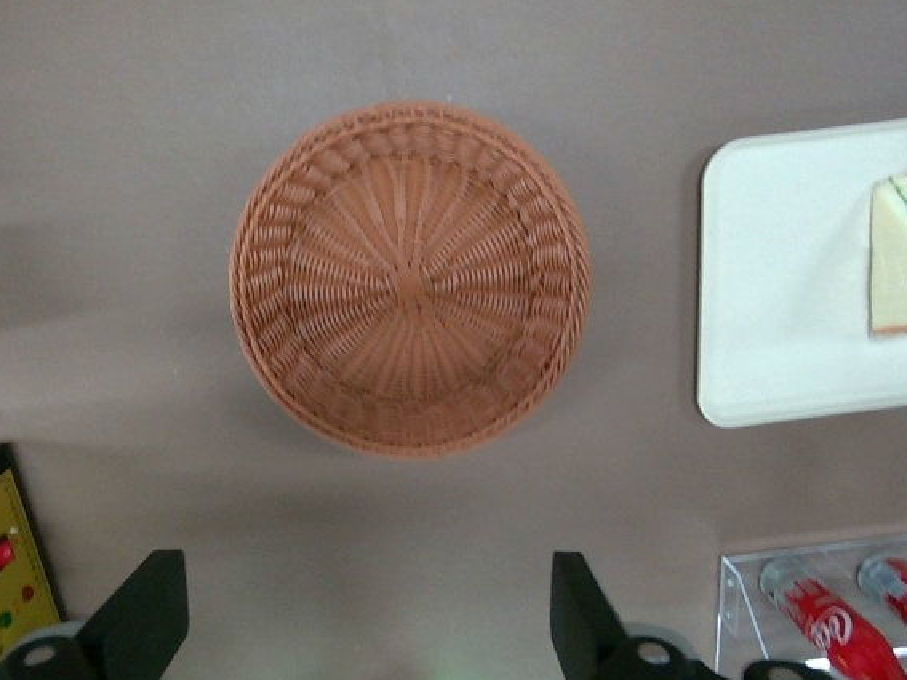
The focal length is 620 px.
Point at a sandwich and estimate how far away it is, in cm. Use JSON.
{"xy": [899, 258], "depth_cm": 53.5}
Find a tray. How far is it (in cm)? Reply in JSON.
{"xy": [775, 274], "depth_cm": 56.8}
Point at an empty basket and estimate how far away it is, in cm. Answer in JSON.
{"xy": [408, 279], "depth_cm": 54.6}
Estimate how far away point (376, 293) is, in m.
0.55
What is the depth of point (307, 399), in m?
0.54
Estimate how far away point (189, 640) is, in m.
0.67
